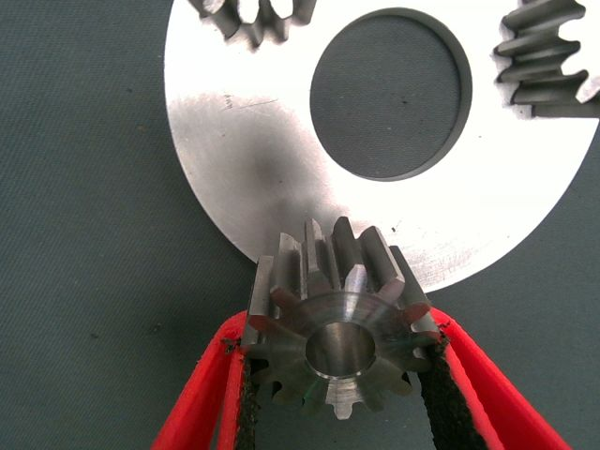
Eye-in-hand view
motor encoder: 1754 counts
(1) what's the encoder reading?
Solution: 1754 counts
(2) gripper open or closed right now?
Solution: It's closed on a part, with the jaws pressed against both sides.
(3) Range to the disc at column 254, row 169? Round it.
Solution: From the viewpoint of this photo, the disc at column 254, row 169 is 0.12 metres away.
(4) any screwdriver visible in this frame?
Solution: No, none visible.
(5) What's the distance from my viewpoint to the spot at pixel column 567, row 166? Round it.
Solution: In camera coordinates, the spot at pixel column 567, row 166 has a depth of 0.12 metres.
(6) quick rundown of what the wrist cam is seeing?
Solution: Two red fingers with dark, worn-looking pads are holding a silver toothed gear with a hole through its center. Behind it is a round metal plate with a big central hole, and more toothed metal is partly visible near the top edge. It's all over a dark, textured surface.
